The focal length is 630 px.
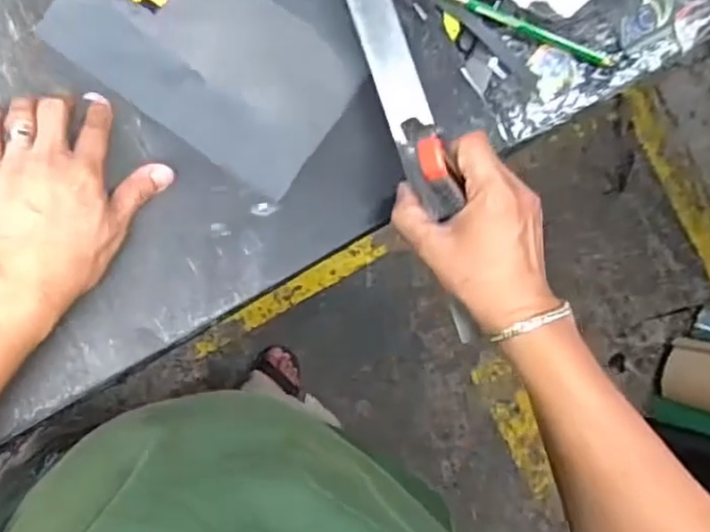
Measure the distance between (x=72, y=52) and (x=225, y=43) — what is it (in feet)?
0.380

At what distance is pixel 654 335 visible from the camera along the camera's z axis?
1.757 m

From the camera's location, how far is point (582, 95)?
0.633 m

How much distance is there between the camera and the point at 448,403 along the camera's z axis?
1532mm

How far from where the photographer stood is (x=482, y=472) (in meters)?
1.502

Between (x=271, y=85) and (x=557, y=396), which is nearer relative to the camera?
(x=557, y=396)

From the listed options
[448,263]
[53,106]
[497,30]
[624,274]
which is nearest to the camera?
[53,106]

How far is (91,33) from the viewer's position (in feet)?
1.484

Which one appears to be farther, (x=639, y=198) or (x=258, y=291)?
(x=639, y=198)

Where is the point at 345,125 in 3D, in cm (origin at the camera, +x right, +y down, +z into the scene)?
(-1.3, -10.5, 50.1)

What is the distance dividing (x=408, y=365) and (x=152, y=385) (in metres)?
0.543

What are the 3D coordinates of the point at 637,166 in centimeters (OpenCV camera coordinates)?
(67.6, -24.2, 183.2)

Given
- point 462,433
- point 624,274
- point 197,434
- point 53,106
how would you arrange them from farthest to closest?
1. point 624,274
2. point 462,433
3. point 53,106
4. point 197,434

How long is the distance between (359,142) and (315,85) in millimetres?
55

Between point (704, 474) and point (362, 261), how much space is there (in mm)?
934

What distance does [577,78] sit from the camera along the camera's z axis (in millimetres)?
630

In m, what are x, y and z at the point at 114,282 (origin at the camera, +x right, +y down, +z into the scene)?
(-0.179, 0.012, 0.440)

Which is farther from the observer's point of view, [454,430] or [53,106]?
[454,430]

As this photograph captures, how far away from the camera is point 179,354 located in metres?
1.314

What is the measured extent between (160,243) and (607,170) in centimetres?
157.9

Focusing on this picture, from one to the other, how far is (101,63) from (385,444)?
1138mm

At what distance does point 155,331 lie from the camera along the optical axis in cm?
45.2

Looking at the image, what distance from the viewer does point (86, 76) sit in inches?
17.81
